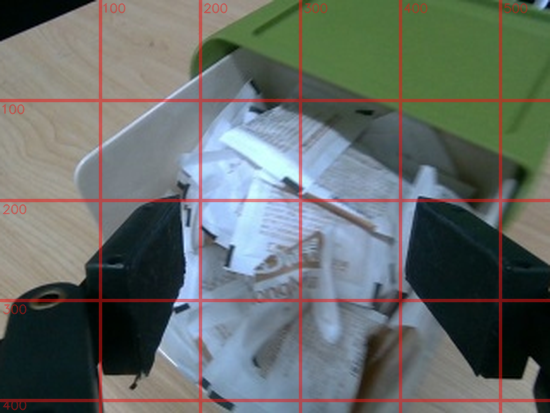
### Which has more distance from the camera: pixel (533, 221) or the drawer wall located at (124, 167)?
Pixel (533, 221).

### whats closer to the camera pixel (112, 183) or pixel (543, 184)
Pixel (112, 183).

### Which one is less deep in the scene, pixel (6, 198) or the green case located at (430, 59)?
The green case located at (430, 59).

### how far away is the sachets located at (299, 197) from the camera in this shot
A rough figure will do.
Approximately 17 centimetres.

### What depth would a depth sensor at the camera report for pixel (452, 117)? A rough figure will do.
Approximately 14 centimetres.

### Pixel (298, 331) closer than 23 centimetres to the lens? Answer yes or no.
Yes.

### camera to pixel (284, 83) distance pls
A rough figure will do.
Approximately 21 centimetres.

